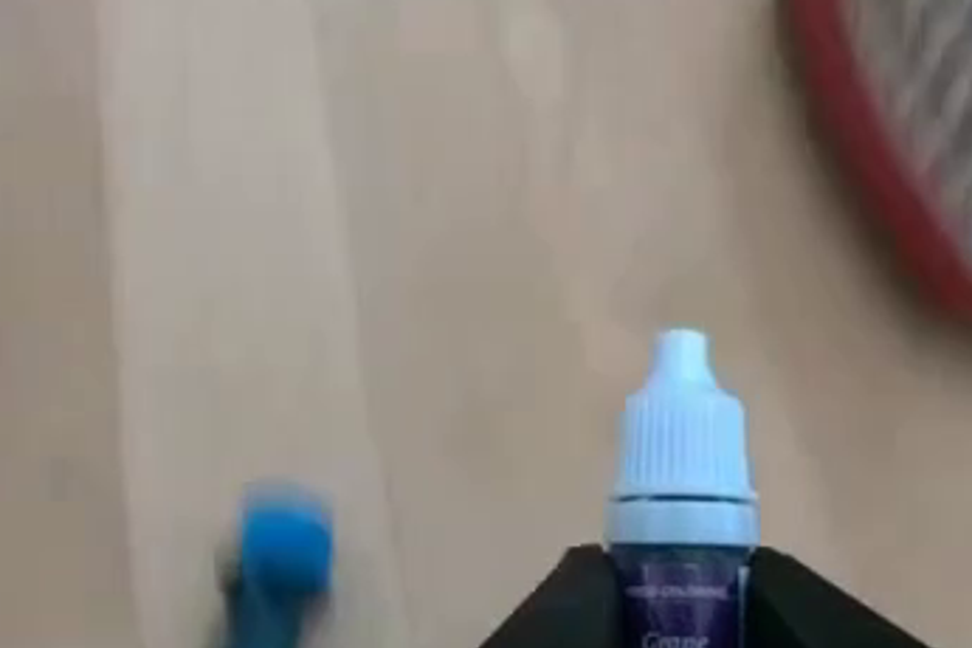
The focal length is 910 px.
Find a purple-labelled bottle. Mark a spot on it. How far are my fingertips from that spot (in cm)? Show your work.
Where the fingertips would meet: at (673, 585), depth ≈ 10.9 cm
Purple-labelled bottle: at (683, 497), depth ≈ 9.3 cm
Ahead = object depth - fingertip depth = 9.3 - 10.9 = -1.6 cm
Right of the fingertips ≈ -0.1 cm
Down from the fingertips ≈ -1.2 cm
Total distance = √(ahead² + right² + down²) = √((-1.6)² + (-0.1)² + (-1.2)²) = 2.0 cm
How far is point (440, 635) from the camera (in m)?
0.163
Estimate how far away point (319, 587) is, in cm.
15.5
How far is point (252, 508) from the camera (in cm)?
16.1
